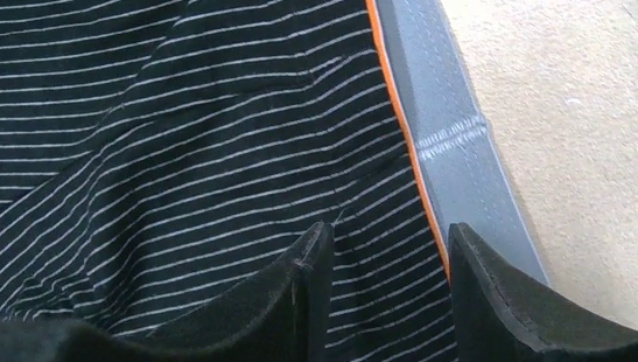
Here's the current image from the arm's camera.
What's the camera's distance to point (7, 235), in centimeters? 20.2cm
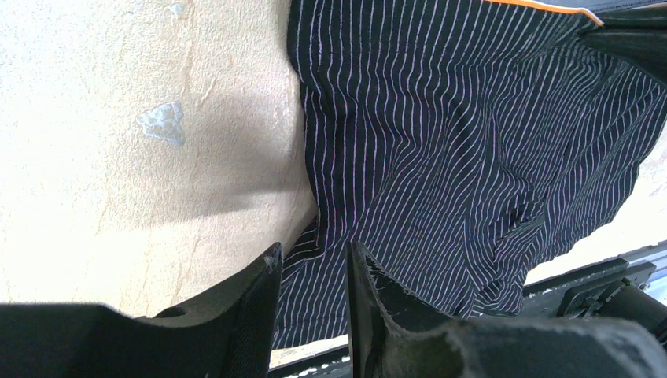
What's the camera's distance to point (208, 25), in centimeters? 12.2cm
